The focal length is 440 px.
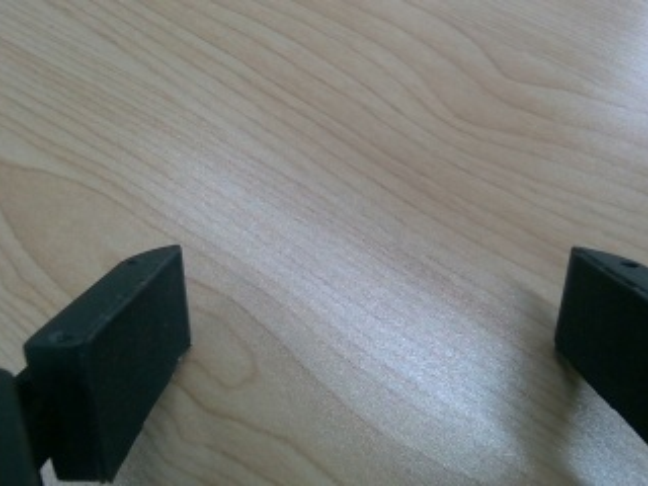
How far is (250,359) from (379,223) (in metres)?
0.05

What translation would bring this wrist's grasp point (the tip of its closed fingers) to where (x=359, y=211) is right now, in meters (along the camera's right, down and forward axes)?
(-0.002, -0.015, 0.004)

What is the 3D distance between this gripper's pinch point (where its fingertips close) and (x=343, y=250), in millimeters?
8

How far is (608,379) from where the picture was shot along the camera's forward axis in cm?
7.5

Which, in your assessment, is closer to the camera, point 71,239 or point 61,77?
point 71,239

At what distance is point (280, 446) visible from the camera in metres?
0.09

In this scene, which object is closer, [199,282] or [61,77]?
[199,282]

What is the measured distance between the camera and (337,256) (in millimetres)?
111

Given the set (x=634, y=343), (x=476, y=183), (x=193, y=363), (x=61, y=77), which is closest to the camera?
(x=634, y=343)

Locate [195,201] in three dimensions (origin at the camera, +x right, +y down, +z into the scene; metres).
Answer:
(-0.034, -0.011, 0.119)

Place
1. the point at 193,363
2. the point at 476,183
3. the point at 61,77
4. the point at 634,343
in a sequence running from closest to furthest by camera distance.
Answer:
the point at 634,343 → the point at 193,363 → the point at 476,183 → the point at 61,77

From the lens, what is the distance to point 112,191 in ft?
0.40

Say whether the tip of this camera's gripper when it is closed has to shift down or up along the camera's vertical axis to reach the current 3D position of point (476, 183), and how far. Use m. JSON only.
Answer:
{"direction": "up", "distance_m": 0.023}

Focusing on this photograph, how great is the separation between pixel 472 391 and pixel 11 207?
126mm

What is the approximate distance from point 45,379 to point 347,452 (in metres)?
0.06

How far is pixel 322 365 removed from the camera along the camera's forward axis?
98 millimetres

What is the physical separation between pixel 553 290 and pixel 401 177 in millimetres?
48

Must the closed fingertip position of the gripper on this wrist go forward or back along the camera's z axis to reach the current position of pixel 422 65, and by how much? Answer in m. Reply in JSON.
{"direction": "forward", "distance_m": 0.029}

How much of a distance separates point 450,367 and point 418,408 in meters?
0.01

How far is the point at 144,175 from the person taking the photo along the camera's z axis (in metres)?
0.12

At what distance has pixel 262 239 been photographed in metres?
0.11

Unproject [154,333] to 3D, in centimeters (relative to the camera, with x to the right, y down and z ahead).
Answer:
(-2.9, 1.5, 7.6)

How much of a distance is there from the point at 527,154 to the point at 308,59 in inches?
2.93

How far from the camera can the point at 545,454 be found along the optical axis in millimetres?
89

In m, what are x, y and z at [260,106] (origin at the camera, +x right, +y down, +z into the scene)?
(-0.019, -0.042, 0.134)

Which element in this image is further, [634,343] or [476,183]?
[476,183]

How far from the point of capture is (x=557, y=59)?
0.465ft
